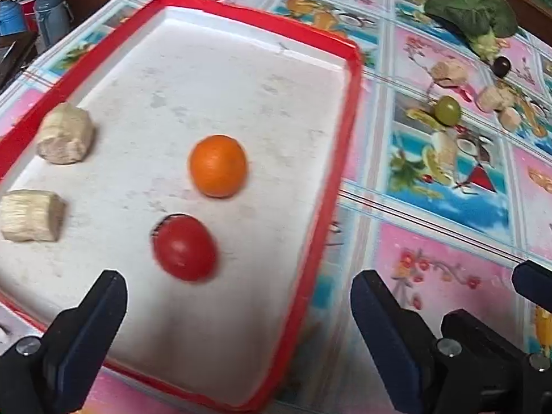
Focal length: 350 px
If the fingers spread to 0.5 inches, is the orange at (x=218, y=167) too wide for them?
yes
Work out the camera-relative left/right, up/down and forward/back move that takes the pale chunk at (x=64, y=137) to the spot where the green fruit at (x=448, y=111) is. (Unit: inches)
11.5 inches right, 1.4 inches up, 2.7 inches forward
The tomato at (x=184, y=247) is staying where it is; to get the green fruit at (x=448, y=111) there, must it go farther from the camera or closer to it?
closer
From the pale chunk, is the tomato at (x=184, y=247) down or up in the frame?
down
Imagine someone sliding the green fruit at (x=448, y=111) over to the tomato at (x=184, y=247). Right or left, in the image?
left
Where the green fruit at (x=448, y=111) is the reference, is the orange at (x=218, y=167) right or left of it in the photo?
left
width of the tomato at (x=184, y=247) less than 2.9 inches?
yes
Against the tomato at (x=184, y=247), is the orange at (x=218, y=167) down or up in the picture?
up
